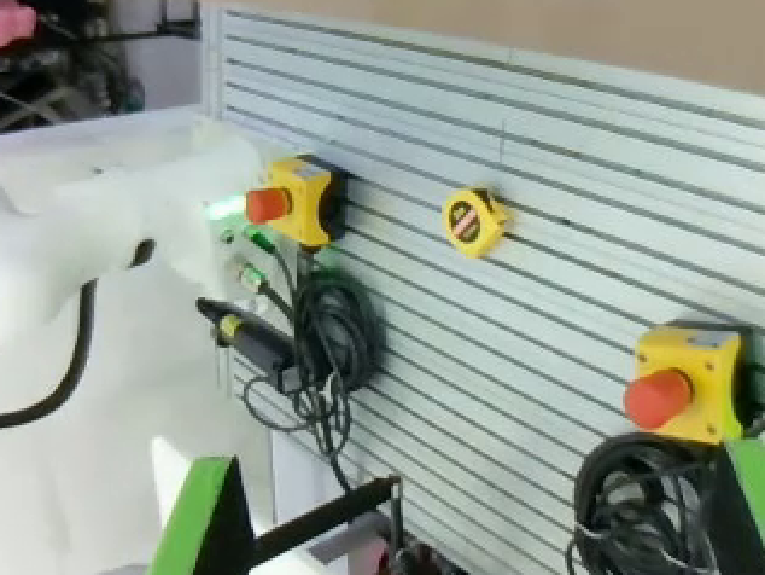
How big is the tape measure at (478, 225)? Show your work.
Physical size ~ 6.2 cm
Edge pixels: (450, 196), (496, 243)
Apparent size = sqrt((496 - 450)**2 + (243 - 196)**2) = 66 px
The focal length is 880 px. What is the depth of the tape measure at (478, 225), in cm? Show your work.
Distance from the camera = focal length * physical size / apparent size = 880 * 6.2 / 66 = 82.7 cm
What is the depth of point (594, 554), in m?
0.743
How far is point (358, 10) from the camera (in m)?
0.663
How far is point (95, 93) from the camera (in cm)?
321.4
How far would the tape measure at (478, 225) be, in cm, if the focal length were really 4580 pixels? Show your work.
Distance from the camera = focal length * physical size / apparent size = 4580 * 6.2 / 66 = 430.2 cm
